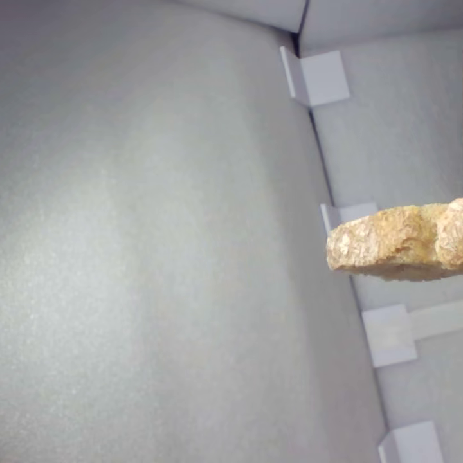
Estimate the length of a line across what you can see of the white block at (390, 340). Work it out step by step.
Physical size ≈ 8.0 cm
Endpoints: (383, 307), (395, 363)
Size in pixels = √((395 - 383)² + (363 - 307)²) = 57 px
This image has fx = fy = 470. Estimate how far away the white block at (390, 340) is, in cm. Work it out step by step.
Depth = focal length · physical size / size in pixels = 470 · 8.0 / 57 = 66.0 cm
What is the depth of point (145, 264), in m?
0.45
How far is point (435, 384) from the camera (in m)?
0.68
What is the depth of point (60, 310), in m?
0.39
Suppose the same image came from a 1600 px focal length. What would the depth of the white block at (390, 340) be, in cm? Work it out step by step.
Depth = focal length · physical size / size in pixels = 1600 · 8.0 / 57 = 224.6 cm
